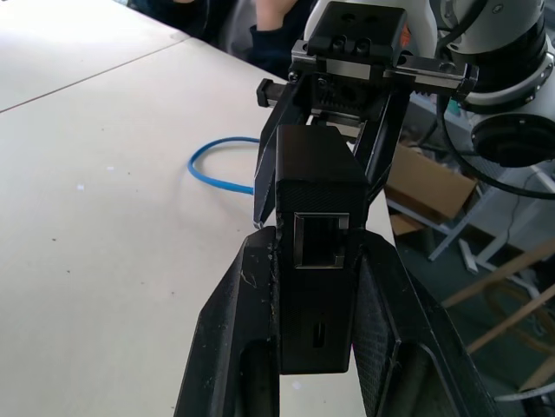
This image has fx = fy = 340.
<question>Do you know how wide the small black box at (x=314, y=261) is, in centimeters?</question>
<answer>Roughly 1.9 cm.</answer>
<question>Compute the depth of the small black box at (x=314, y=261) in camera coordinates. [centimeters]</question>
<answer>Maybe 8.2 cm.</answer>
